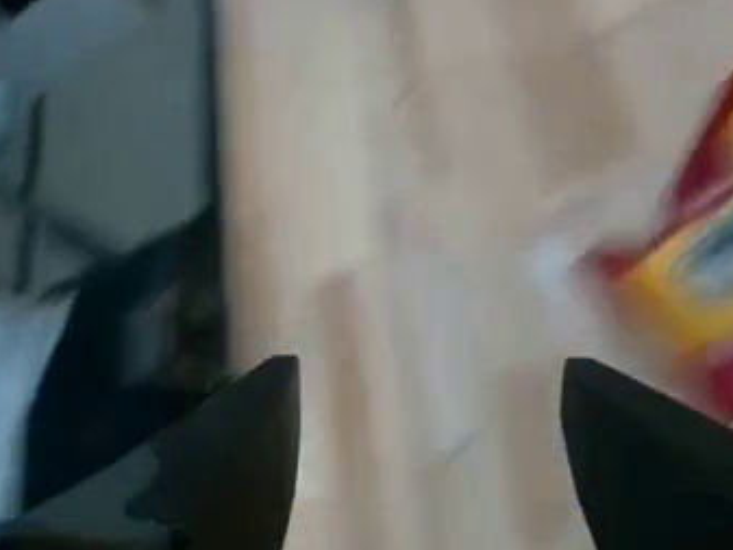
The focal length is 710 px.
<question>Need the closer of the surface at x=218, y=240 and the surface at x=507, y=361 to the camera.</question>
<answer>The surface at x=507, y=361.</answer>
<question>the surface at x=351, y=514 further from lens than the surface at x=246, y=366</question>
<answer>No.</answer>
<question>Estimate the distance between the camera and the surface at x=388, y=433. (in cm)</question>
<answer>About 32.7 centimeters.</answer>
<question>I'd like the distance from the camera to the surface at x=457, y=40. (in cm)</question>
<answer>About 37.3 centimeters.</answer>
<question>How far from the surface at x=405, y=311 is the surface at x=457, y=40? (in cm)</question>
<answer>About 14.8 centimeters.</answer>
<question>Is the surface at x=405, y=311 out past 25 centimeters from the camera?</question>
<answer>Yes.</answer>
<question>Taking depth into account, what's the distance between the surface at x=388, y=433 and the surface at x=507, y=361? (in cm)</question>
<answer>About 6.6 centimeters.</answer>
